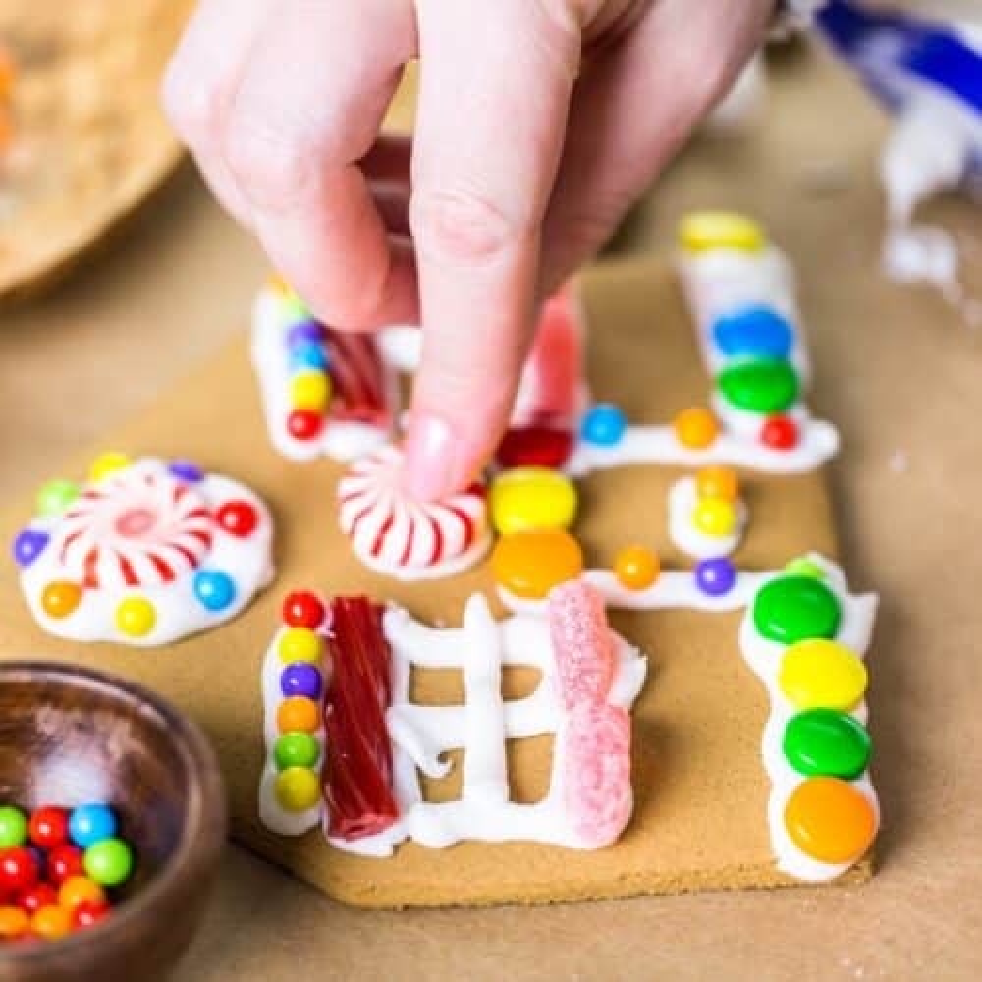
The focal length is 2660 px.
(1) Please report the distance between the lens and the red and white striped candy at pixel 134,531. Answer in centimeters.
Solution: approximately 41.1 cm
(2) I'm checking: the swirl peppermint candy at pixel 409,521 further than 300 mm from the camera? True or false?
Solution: true
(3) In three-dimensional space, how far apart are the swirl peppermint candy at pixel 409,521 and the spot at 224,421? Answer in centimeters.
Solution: approximately 4.7 cm
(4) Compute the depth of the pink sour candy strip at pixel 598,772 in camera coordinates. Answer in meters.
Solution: approximately 0.370 m
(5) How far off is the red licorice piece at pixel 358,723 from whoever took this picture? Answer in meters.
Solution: approximately 0.384 m
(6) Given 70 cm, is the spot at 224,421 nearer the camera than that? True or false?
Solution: true
